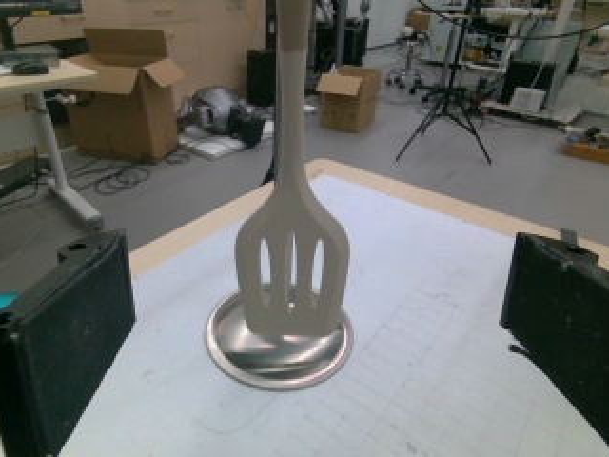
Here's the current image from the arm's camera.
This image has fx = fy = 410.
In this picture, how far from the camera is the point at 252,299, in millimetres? 285 mm
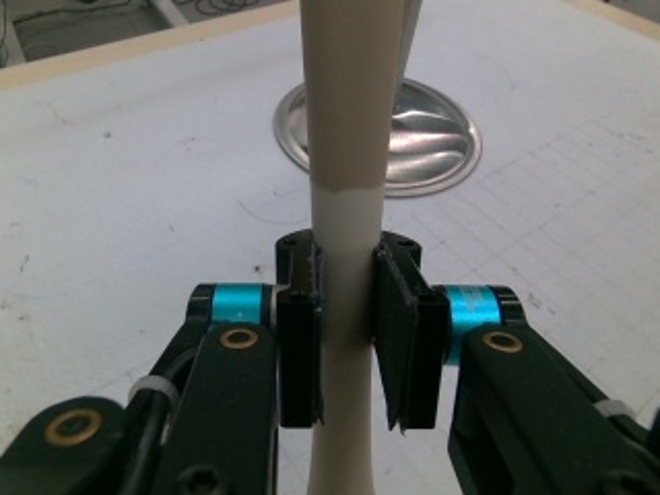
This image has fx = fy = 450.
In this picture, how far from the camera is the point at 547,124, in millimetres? 353 mm
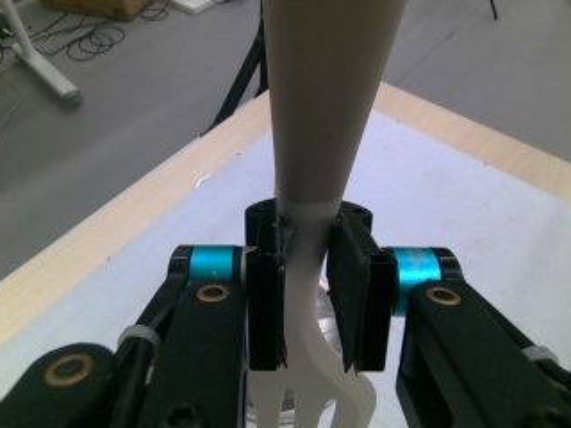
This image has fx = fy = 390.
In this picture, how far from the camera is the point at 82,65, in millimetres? 1700 mm
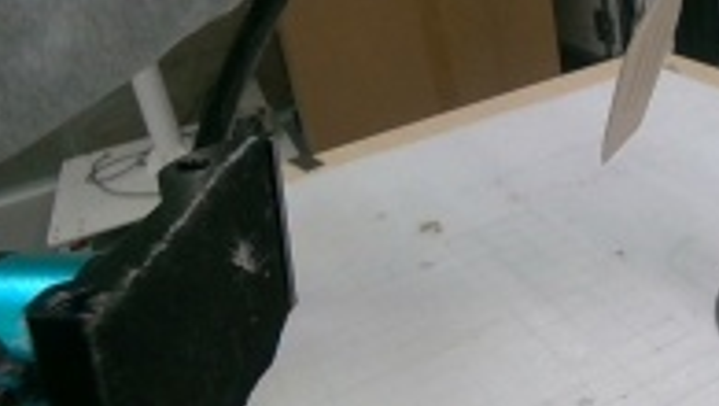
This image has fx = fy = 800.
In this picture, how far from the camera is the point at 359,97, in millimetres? 2118 mm
